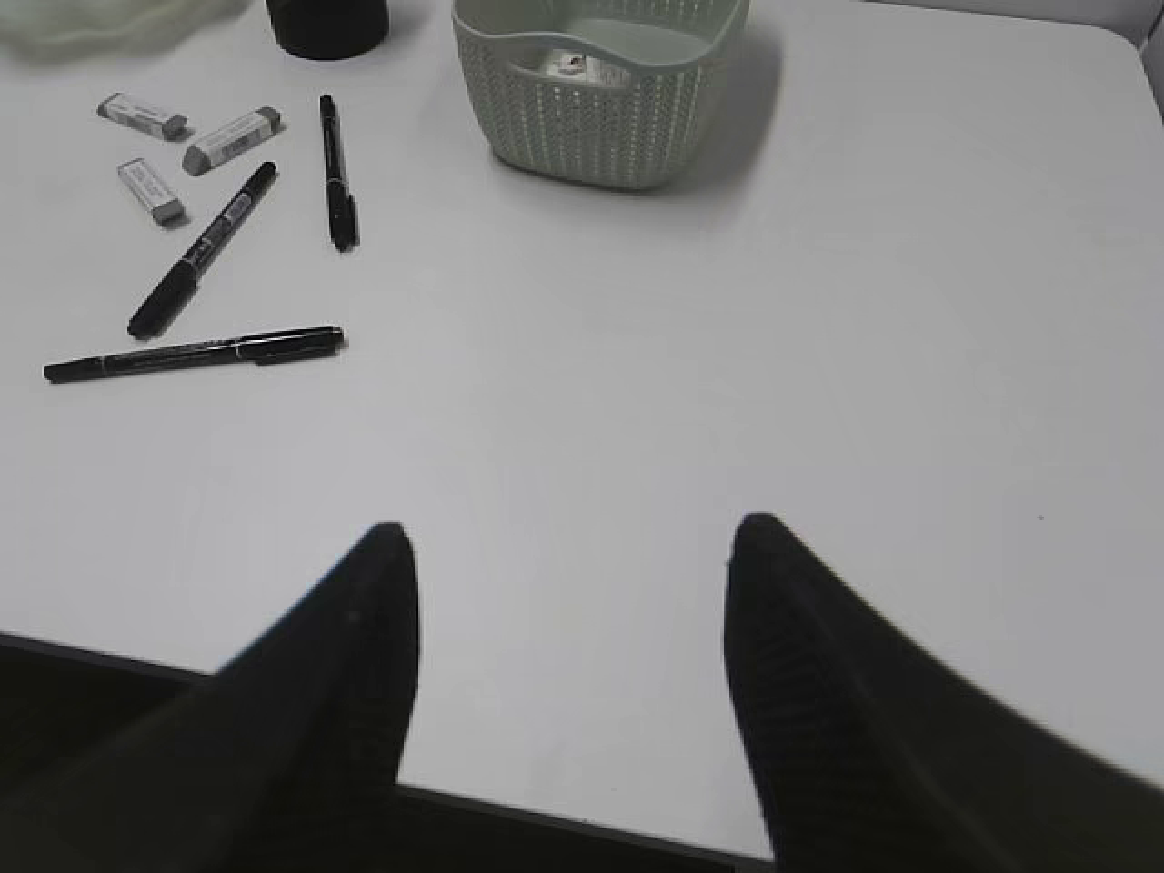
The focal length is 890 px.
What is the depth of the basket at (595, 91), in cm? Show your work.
True size ~ 13.6 cm
Edge pixels: (470, 94), (719, 94)
Apparent size = 719 - 470 = 249 px
Depth = focal length * true size / apparent size = 890 * 13.6 / 249 = 48.6 cm
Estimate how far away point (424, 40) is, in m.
0.610
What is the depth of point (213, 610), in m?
0.356
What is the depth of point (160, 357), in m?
0.429
